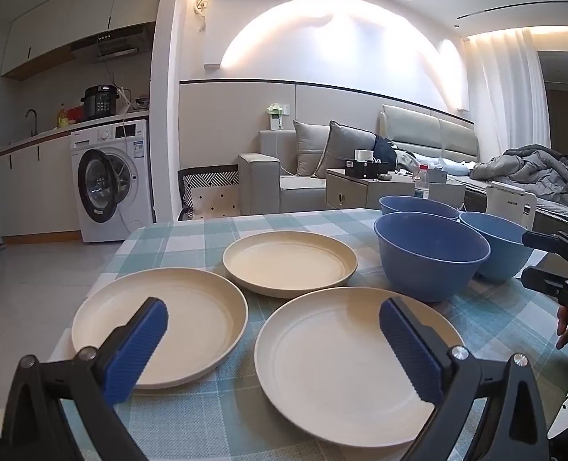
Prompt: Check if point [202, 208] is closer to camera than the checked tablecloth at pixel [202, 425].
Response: no

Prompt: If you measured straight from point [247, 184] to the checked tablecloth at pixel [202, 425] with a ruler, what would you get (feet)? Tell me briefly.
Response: Straight line: 5.1 ft.

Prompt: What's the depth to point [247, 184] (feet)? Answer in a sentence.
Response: I'd say 5.3 ft.

